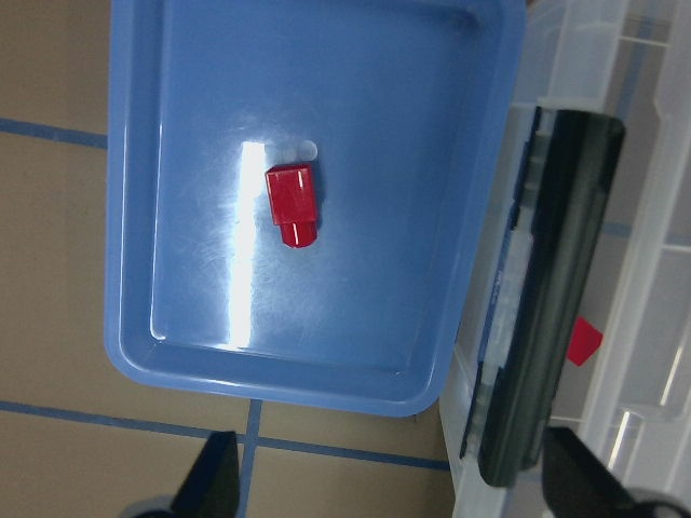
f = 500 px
The surface at 78,30 is at a depth of 0.312 metres.
The 3D distance between the surface at 379,413 and the surface at 16,210 comes to 0.293 metres.
The surface at 339,248 appears at a camera distance of 0.346 metres.
The image puts the surface at 42,103 at a depth of 0.325 metres.
Between the surface at 585,153 and the surface at 379,413, the more distant from the lens is the surface at 379,413.
The surface at 16,210 lies at roughly 0.346 metres from the camera.
In the real scene, the surface at 339,248 and the surface at 574,315 are separated by 0.160 metres, point to point.
Relative to the camera, the surface at 574,315 sits at a depth of 0.240 metres.
